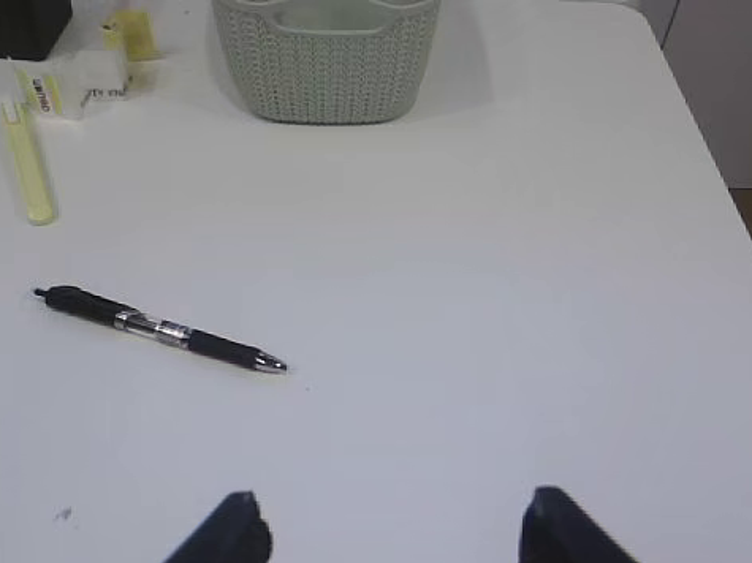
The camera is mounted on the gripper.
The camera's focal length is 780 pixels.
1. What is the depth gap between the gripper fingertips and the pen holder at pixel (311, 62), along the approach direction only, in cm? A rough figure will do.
About 43 cm.
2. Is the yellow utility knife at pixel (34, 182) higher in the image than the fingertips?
Yes.
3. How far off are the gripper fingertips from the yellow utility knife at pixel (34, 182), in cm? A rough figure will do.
About 44 cm.
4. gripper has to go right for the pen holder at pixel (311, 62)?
No.
